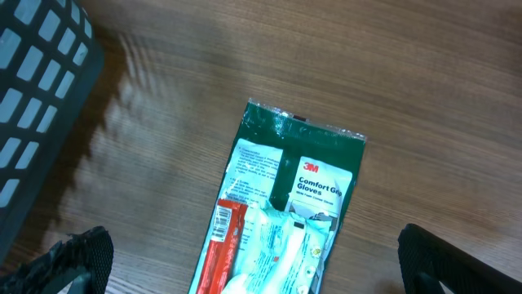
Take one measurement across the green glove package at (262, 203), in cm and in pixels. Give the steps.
Physical size ≈ 13.6 cm
Endpoints: (220, 190), (339, 228)
Size in pixels = sqrt((339 - 220)^2 + (228 - 190)^2) = 125 px
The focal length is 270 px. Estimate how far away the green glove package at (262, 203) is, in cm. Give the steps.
Distance from the camera = focal length * physical size / size in pixels = 270 * 13.6 / 125 = 29.4 cm
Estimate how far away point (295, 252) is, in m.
0.250
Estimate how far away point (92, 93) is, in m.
0.306
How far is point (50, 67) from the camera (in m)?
0.228
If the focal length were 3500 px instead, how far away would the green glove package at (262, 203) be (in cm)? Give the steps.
Distance from the camera = focal length * physical size / size in pixels = 3500 * 13.6 / 125 = 380.8 cm
